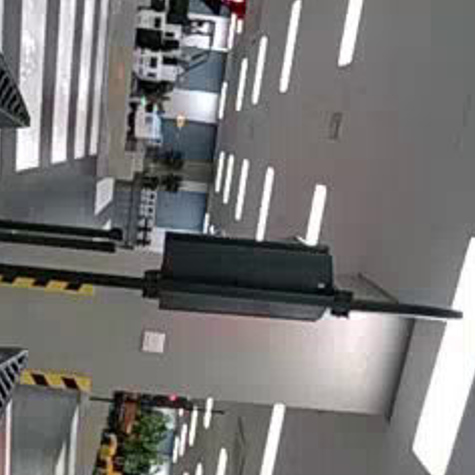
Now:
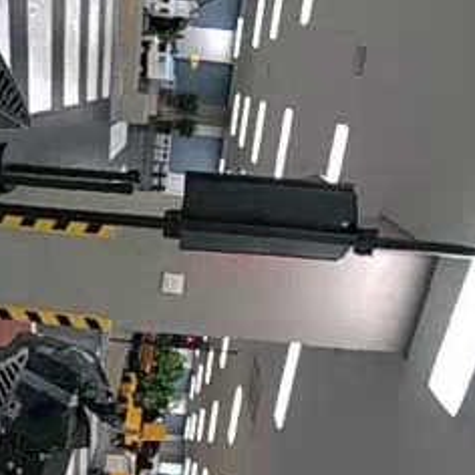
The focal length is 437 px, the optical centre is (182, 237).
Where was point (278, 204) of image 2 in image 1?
[256, 266]
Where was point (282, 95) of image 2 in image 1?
[264, 155]
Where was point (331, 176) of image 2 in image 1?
[310, 235]
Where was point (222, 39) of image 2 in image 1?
[207, 101]
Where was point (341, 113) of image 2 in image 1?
[319, 176]
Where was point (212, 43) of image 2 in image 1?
[197, 104]
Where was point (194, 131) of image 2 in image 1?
[180, 187]
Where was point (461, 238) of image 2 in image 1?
[436, 300]
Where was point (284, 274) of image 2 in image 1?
[265, 334]
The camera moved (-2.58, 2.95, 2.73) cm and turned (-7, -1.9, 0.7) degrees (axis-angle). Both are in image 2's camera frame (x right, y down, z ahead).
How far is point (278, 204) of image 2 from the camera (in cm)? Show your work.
Same point in image 1: (256, 266)
Lens distortion: small
Without the rotation = (256, 266) rotated by (7, 1.9, -0.7) degrees = (271, 212)
Parallax in y = 212 - 204 = 8 px, too small to triangulate
Depth by eye ≈ 170.6 cm
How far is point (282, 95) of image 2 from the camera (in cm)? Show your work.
Same point in image 1: (264, 155)
Lens distortion: small
Without the rotation = (264, 155) rotated by (7, 1.9, -0.7) degrees = (281, 96)
Parallax in x = 281 - 282 = -1 px, too small to triangulate
Depth by eye ≈ 653.5 cm
